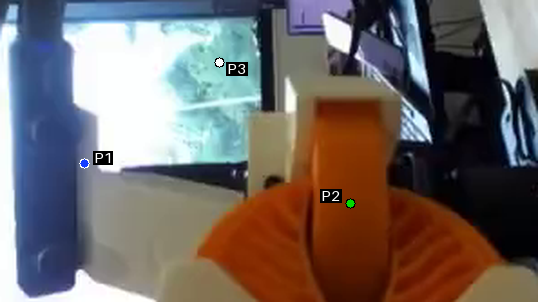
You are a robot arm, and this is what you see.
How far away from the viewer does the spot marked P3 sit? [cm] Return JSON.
{"estimate_cm": 336.9}

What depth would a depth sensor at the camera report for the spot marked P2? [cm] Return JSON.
{"estimate_cm": 14.5}

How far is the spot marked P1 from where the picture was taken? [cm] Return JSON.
{"estimate_cm": 36.4}

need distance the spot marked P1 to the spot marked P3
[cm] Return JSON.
{"estimate_cm": 304.2}

